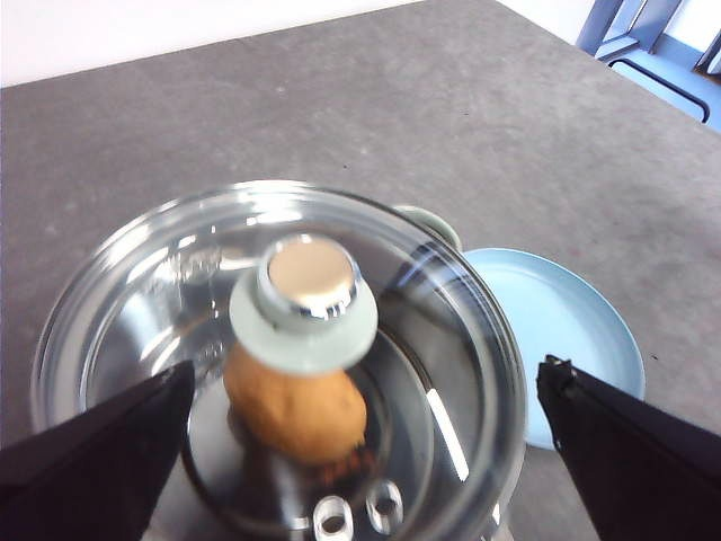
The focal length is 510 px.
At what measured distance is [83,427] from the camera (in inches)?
3.70

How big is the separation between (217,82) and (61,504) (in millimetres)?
657

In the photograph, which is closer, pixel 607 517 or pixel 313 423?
pixel 607 517

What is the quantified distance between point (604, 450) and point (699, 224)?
2.150 feet

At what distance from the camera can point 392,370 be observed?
1.231ft

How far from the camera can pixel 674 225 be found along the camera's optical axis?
0.63 metres

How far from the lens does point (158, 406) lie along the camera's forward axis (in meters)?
0.11

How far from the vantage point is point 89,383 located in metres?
0.25

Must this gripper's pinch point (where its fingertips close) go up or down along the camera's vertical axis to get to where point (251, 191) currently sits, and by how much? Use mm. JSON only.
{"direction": "up", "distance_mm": 79}

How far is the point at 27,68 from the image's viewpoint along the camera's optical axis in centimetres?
58.8

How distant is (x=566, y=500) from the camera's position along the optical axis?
0.39 meters

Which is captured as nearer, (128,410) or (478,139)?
(128,410)

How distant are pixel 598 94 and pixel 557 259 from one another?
1.373ft

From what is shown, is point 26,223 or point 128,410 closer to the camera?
point 128,410

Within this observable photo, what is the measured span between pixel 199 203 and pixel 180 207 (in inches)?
0.46

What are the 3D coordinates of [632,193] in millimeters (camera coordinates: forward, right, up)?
(660, 338, 100)

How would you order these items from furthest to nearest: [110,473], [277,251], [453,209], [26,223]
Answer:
[453,209] > [26,223] > [277,251] > [110,473]

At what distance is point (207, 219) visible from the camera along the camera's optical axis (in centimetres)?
31.8

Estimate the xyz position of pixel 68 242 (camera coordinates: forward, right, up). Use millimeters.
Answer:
(455, -266, 25)

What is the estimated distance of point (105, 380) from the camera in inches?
10.45

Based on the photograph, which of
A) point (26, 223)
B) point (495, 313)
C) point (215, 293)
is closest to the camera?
point (495, 313)

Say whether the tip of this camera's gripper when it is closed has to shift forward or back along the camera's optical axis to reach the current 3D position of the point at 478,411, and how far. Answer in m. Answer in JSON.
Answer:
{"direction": "forward", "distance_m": 0.150}

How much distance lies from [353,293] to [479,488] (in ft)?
0.37

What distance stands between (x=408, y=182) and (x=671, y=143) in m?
0.44

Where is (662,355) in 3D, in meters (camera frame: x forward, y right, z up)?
(0.493, 0.282, -0.081)

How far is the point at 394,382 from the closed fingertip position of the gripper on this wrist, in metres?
0.24

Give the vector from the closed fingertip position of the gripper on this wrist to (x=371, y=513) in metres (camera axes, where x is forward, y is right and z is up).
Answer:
(0.134, 0.001, -0.099)
